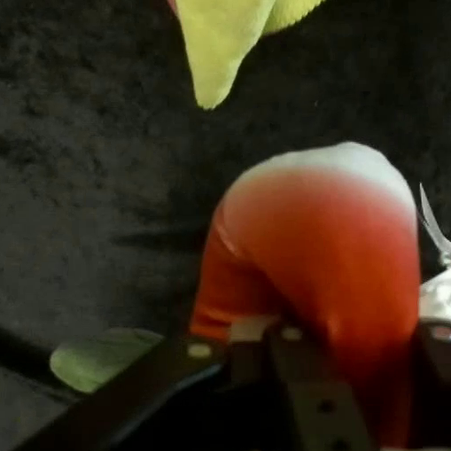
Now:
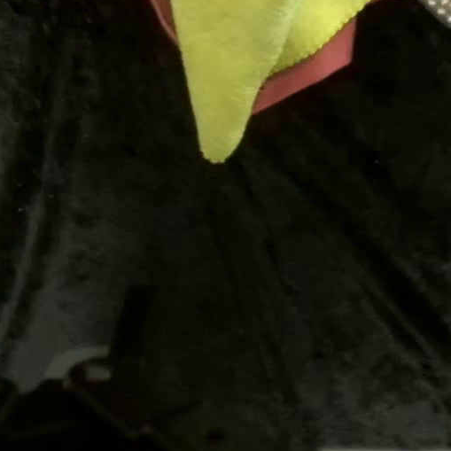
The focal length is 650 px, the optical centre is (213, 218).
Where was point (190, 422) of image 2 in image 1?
on the gripper
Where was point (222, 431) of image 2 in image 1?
on the gripper
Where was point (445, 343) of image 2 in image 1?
hidden
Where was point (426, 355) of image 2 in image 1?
hidden
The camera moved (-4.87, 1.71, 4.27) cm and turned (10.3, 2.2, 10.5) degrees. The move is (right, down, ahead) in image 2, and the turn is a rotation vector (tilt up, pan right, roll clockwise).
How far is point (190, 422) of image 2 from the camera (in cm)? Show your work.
In image 1: it moves with the camera, so can't triangulate
Estimated depth ≈ 9.3 cm
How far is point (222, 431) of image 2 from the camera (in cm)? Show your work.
In image 1: it moves with the camera, so can't triangulate
Estimated depth ≈ 9.2 cm
